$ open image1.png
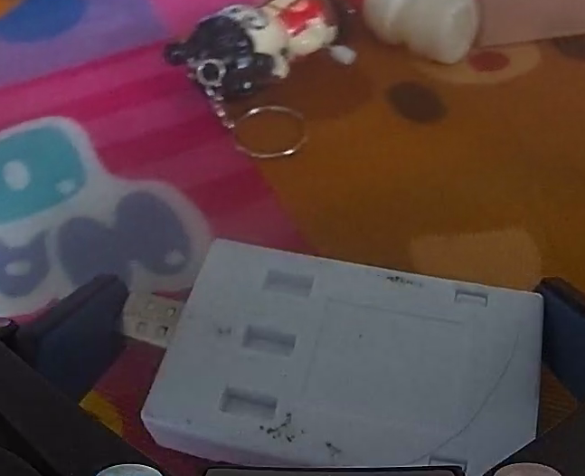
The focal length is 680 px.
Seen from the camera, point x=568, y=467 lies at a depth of 6.6 centimetres.
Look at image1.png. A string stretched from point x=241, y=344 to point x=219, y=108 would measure 10.8 centimetres.
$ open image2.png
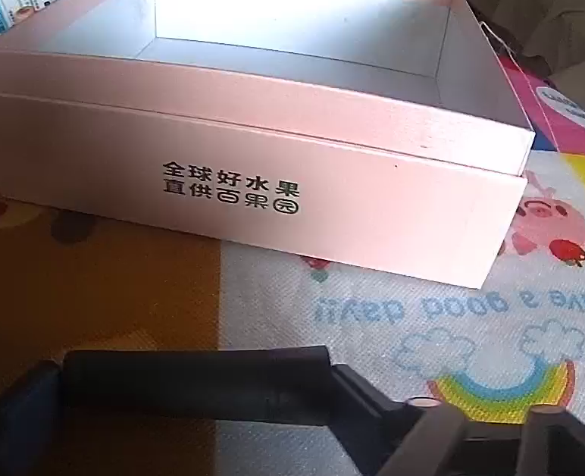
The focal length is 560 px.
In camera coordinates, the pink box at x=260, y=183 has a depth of 19.3 centimetres.
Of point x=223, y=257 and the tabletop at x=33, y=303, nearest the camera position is the tabletop at x=33, y=303.
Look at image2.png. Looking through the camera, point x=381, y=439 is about 10.2 centimetres away.
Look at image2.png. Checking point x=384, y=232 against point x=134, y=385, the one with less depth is point x=134, y=385.
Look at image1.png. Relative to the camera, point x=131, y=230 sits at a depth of 18.7 centimetres.
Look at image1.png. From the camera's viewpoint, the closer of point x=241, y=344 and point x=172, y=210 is point x=241, y=344.
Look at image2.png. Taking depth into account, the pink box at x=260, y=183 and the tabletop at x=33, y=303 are 8.9 centimetres apart.
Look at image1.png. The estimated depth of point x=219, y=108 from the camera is 21.8 centimetres.
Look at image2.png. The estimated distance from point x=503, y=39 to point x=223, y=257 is 141.4 centimetres.
